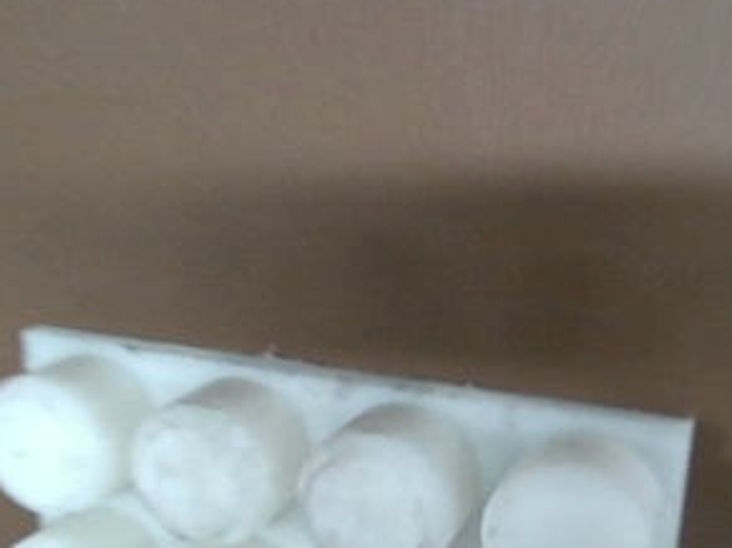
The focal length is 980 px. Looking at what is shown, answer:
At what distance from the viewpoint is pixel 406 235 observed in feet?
0.55

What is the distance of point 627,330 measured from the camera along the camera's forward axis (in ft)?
0.51

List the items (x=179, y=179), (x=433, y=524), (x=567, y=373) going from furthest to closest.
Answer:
(x=179, y=179)
(x=567, y=373)
(x=433, y=524)

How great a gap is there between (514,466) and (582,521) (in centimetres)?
1.8

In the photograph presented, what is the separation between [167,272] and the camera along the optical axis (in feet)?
0.61

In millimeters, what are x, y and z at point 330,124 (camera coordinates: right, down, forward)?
(-5, -25, 168)

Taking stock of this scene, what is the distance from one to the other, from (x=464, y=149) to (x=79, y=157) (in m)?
0.07

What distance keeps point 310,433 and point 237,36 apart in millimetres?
69

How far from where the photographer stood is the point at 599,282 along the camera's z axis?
155 millimetres

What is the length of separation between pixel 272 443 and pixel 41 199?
77mm

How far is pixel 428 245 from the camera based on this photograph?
0.17 m

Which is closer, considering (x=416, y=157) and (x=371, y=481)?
(x=371, y=481)

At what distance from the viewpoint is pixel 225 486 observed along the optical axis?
5.71 inches

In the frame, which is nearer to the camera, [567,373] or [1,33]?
[567,373]

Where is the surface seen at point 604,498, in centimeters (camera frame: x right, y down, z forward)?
(3.1, 2.9, 12.3)

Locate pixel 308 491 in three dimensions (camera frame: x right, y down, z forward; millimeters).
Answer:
(-8, 32, 140)

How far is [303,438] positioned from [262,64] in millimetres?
64

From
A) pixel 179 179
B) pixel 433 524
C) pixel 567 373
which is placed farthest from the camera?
pixel 179 179

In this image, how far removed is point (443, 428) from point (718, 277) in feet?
0.16

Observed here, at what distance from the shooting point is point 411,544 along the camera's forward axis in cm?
13.4

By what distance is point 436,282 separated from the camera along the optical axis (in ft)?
0.54

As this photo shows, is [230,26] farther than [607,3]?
Yes

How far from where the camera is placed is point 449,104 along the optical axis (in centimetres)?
16.0
